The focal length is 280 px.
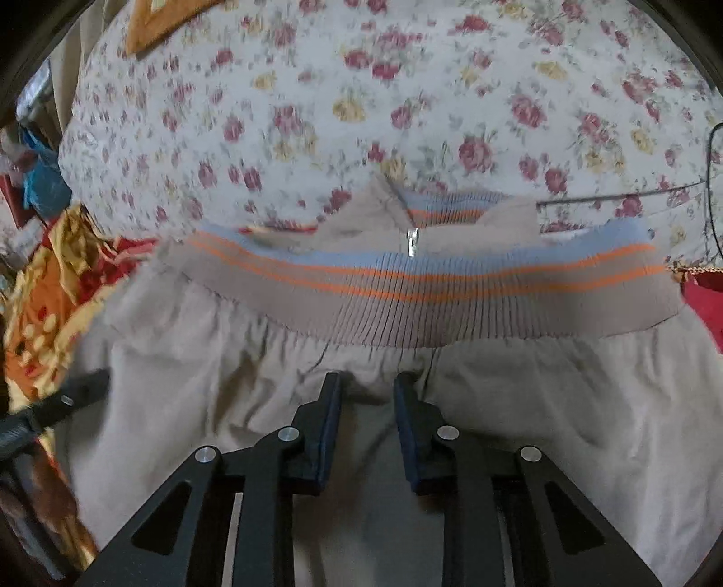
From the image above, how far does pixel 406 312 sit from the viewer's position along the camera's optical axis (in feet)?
0.404

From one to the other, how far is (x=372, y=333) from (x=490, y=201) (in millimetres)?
126

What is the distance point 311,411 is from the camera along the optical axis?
0.091 metres

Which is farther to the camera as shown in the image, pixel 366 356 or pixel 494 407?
pixel 366 356

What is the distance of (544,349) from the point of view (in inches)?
3.78

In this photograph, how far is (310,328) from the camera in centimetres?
13.5

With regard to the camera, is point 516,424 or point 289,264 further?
point 289,264

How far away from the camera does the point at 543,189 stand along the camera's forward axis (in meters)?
0.165

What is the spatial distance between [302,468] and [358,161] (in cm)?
20.6

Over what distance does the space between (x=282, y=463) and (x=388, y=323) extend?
0.076m

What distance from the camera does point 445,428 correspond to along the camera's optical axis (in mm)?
78

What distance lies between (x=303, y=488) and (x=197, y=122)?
0.340 meters

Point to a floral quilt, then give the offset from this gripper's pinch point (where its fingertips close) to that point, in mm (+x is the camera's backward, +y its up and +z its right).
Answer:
[407,90], offset (-34, 204, 30)

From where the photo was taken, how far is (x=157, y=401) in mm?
115

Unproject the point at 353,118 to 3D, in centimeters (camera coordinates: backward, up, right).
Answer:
(-18.1, 15.0, -1.1)

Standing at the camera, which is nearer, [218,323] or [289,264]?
[218,323]

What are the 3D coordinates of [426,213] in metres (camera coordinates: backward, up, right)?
(-0.179, 0.065, 0.041)

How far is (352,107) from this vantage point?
0.584 ft

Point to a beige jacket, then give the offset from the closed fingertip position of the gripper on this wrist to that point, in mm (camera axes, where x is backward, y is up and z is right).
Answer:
[520, 407], offset (43, 0, 55)
